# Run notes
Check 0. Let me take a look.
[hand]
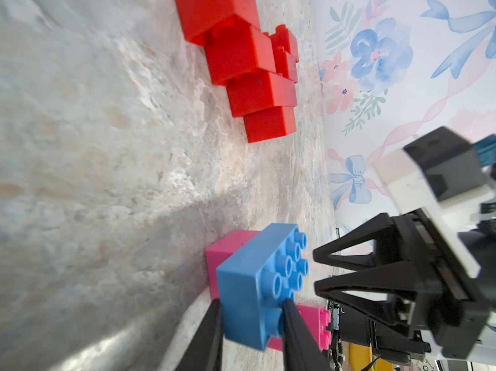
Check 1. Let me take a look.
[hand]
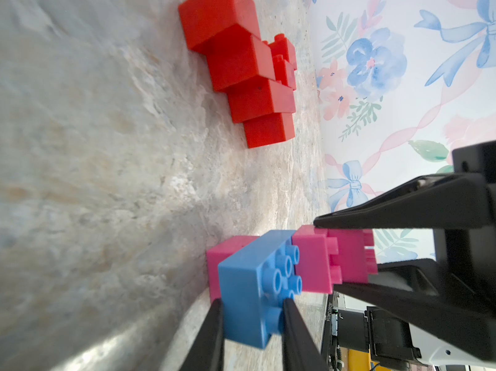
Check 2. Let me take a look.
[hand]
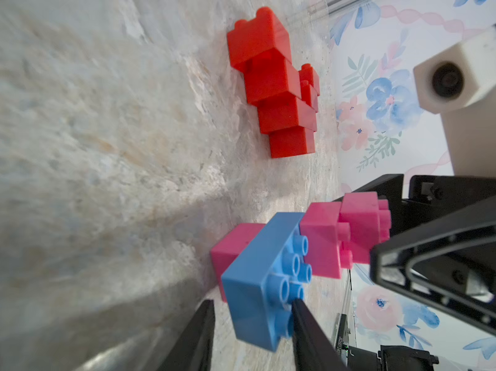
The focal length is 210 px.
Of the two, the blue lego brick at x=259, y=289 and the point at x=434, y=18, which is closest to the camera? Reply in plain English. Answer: The blue lego brick at x=259, y=289 is closest.
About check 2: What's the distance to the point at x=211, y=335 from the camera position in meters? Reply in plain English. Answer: That's 0.085 meters.
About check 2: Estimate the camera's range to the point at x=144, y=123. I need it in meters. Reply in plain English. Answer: The camera is 0.082 meters from the point at x=144, y=123.
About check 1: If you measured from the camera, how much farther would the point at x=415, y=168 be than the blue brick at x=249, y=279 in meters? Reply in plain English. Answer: Around 0.460 meters deeper.
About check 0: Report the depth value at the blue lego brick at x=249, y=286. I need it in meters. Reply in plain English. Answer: It's about 0.079 meters away.
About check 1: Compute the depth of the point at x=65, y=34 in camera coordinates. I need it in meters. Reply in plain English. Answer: I'd estimate 0.066 meters.
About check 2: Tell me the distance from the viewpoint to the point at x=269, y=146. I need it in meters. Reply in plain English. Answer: Maybe 0.181 meters.
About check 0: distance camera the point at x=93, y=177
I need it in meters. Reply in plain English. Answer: That's 0.068 meters.
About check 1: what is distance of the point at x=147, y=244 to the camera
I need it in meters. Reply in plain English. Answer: Approximately 0.083 meters.
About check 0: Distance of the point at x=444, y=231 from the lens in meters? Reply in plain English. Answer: Depth: 0.129 meters.
